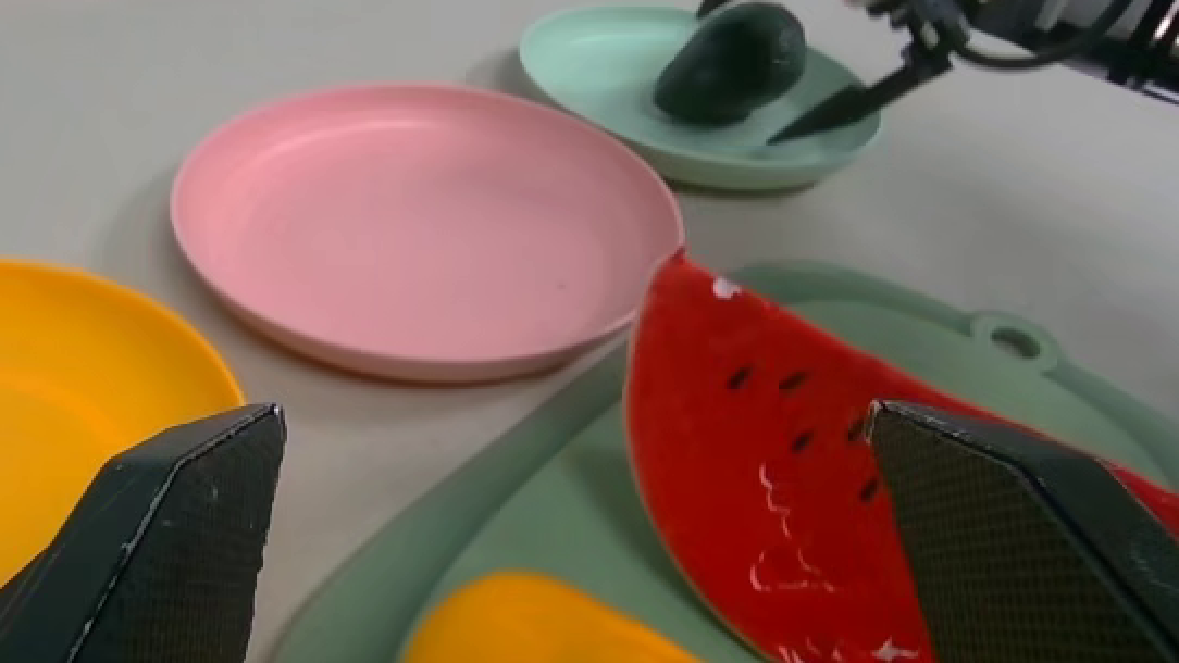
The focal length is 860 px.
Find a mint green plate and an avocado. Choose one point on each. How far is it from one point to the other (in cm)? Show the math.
Mint green plate: at (594, 59), depth: about 48.1 cm
Avocado: at (745, 59), depth: about 40.6 cm
Gap in the image plane: about 6.8 cm
Depth gap = 48.1 - 40.6 = 7.5 cm
Total distance = sqrt(gap in the image plane^2 + depth gap^2) = sqrt(6.8^2 + 7.5^2) = 10.1 cm
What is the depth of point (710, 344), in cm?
19.7
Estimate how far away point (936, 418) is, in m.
0.089
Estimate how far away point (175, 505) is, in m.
0.072
